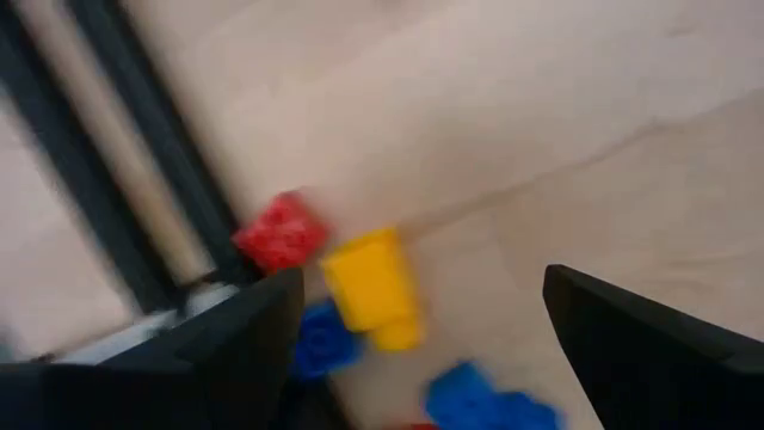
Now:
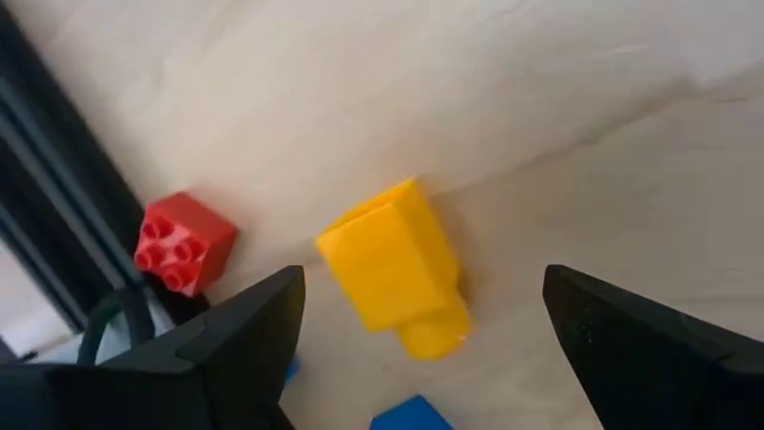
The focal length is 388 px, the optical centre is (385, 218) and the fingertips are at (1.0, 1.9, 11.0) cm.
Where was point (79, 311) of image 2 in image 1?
[156, 295]
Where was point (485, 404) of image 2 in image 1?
[520, 362]
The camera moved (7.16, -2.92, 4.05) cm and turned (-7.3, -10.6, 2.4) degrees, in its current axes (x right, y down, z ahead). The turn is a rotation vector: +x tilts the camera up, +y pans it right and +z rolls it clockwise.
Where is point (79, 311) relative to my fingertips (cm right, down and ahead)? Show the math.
In image 1: (156, 295)
Lens distortion: small
With the camera's turn undone = (156, 295) rotated by (7.3, 10.6, -2.4) degrees = (249, 247)
Disparity in x = 249 − 79 = 170 px
Pixels from centre = 249 − 385 = -136 px
Depth = (focal length × move right − pixels from centre × move ahead) / disparity = (388 × 7.16 − (-136) × 4.05) / 170 = (2778.08 − (-550.8)) / 170 = 3328.88 / 170 = 19.6 cm
Right of the camera ≈ -15.7 cm
Down from the camera ≈ 4.8 cm
From the fingertips = (right, down, depth) − fingertips = (-15.7, 4.8, 19.6) − (1.0, 1.9, 11.0) = (-16.7, 2.9, 8.6) cm
Between the fingers? no
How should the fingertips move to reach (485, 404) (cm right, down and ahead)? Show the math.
In image 1: (520, 362)
Lens distortion: small
With the camera's turn undone = (520, 362) rotated by (7.3, 10.6, -2.4) degrees = (605, 310)
Disparity in x = 605 − 485 = 120 px
Pixels from centre = 605 − 385 = 220 px
Depth = (focal length × move right − pixels from centre × move ahead) / disparity = (388 × 7.16 − 220 × 4.05) / 120 = (2778.08 − 891) / 120 = 1887.08 / 120 = 15.7 cm
Right of the camera = (x − centre x) × depth / focal length = (485 − 385) × 15.7 / 388 = 4.0 cm
Down from the camera = (y − centre y) × depth / focal length = (404 − 218) × 15.7 / 388 = 7.5 cm
From the fingertips = (right, down, depth) − fingertips = (4.0, 7.5, 15.7) − (1.0, 1.9, 11.0) = (3.0, 5.6, 4.7) cm
Between the fingers? no
